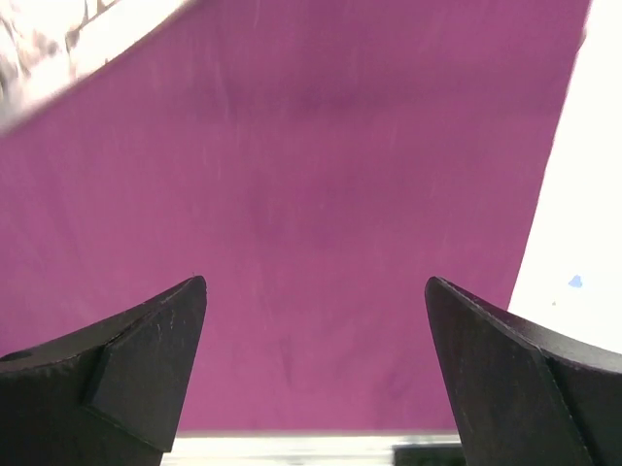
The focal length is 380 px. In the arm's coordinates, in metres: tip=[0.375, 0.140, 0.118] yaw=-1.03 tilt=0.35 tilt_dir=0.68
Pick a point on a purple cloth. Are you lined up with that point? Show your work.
Purple cloth: pixel (321, 175)
Spot straight below the gripper: (324, 182)
Offset right in the image: about -0.002 m
Offset up in the image: about 0.006 m
Image right, in the arm's axes = (cos(yaw), sin(yaw)) = (cos(-1.03), sin(-1.03)) = (0.515, -0.857)
Image up, in the arm's axes = (-sin(yaw), cos(yaw)) = (0.857, 0.515)
Move = offset right * image right + offset up * image up = -0.002 * (0.515, -0.857) + 0.006 * (0.857, 0.515) = (0.004, 0.005) m
Target = tip + move = (0.375, 0.140) + (0.004, 0.005) = (0.379, 0.145) m
Length of the move = sqrt(0.004^2 + 0.005^2) = 0.006 m
Lined up (within 0.02 m)? 0.006 < 0.02, so yes
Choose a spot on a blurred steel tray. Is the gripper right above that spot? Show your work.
Blurred steel tray: pixel (58, 44)
Spot straight below the gripper: (324, 182)
Offset right in the image: about -0.139 m
Offset up in the image: about 0.079 m
Image right, in the arm's axes = (cos(yaw), sin(yaw)) = (cos(-1.03), sin(-1.03)) = (0.515, -0.857)
Image up, in the arm's axes = (-sin(yaw), cos(yaw)) = (0.857, 0.515)
Move = offset right * image right + offset up * image up = -0.139 * (0.515, -0.857) + 0.079 * (0.857, 0.515) = (-0.004, 0.160) m
Target = tip + move = (0.375, 0.140) + (-0.004, 0.160) = (0.371, 0.300) m
Length of the move = sqrt((-0.004)^2 + 0.160^2) = 0.160 m
Lined up (within 0.02 m)? 0.160 >= 0.02, so no
